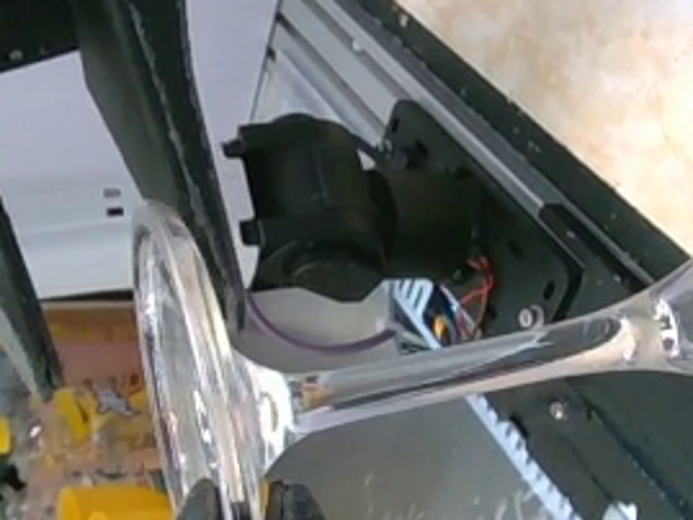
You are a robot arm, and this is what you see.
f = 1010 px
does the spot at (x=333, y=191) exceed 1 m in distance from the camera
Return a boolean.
false
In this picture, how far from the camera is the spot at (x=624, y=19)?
0.495 m
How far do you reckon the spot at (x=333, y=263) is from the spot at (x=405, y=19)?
0.214 m
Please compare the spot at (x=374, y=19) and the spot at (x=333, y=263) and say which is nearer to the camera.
the spot at (x=333, y=263)
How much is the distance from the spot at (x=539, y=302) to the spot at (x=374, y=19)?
0.262 m
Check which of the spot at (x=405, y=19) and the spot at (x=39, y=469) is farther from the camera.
the spot at (x=39, y=469)
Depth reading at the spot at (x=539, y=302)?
0.535 m
